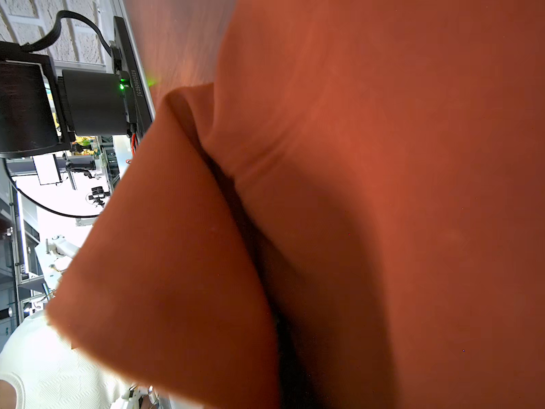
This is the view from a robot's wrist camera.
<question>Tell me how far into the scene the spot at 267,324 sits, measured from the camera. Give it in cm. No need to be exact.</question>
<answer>I'd estimate 8 cm.</answer>
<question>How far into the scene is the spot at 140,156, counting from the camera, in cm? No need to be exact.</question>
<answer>The spot at 140,156 sits about 8 cm away.</answer>
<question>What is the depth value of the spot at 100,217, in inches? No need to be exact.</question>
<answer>I'd estimate 3 in.</answer>
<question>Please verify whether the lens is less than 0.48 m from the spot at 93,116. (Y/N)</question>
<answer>Y</answer>
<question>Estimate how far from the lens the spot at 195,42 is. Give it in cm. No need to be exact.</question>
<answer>Close to 11 cm.</answer>
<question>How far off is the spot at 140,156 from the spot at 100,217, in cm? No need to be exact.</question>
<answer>About 2 cm.</answer>
